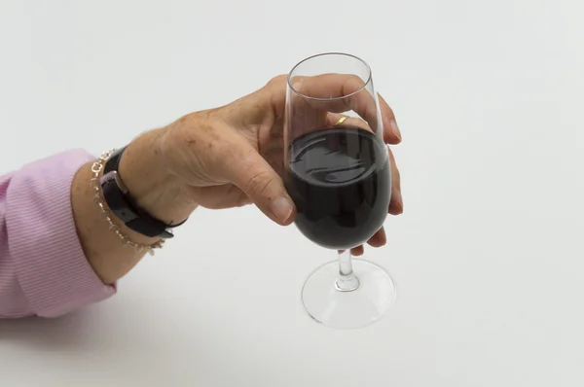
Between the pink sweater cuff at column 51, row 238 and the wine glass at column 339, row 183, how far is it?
20.5 centimeters
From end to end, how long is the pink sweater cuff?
10.0 centimeters
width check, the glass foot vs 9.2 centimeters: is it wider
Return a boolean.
false
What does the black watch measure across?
1.6 centimeters
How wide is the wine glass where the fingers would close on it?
6.0 centimeters
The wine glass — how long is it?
15.8 centimeters
